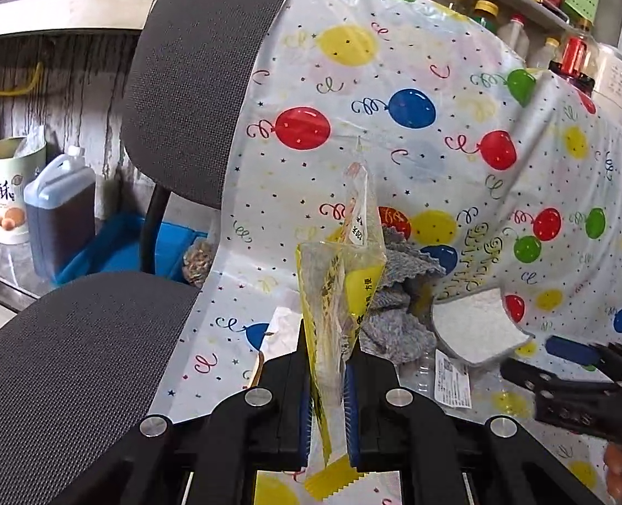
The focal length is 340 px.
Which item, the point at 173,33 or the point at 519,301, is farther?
the point at 519,301

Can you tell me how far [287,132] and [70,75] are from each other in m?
0.862

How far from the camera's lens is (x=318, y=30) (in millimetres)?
268

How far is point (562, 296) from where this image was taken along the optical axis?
373 millimetres

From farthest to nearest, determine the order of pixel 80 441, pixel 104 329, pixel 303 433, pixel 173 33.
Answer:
1. pixel 173 33
2. pixel 104 329
3. pixel 80 441
4. pixel 303 433

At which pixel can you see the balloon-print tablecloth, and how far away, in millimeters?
(434, 53), 269 millimeters

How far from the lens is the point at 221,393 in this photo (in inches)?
9.05

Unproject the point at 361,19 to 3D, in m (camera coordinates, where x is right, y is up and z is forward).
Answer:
(0.046, 0.223, 0.267)

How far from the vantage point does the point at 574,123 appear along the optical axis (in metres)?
0.298

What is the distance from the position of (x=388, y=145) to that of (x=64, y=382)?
32.5 cm

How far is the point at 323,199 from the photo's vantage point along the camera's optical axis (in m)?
0.311

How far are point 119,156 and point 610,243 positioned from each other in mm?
1100

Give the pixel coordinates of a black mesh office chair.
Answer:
[207, 75]

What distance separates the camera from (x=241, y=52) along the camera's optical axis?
26.9 cm

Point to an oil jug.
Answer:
[58, 213]

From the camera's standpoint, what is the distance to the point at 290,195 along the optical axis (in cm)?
31.2

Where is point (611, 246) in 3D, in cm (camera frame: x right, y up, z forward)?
(42.9, 0.6, 34.6)

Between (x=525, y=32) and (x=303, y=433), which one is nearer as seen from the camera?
(x=303, y=433)

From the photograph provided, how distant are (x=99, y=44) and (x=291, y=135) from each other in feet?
2.612

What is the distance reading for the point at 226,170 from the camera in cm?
30.6

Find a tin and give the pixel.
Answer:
[11,191]

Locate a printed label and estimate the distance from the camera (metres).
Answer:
(453, 381), 0.271 metres
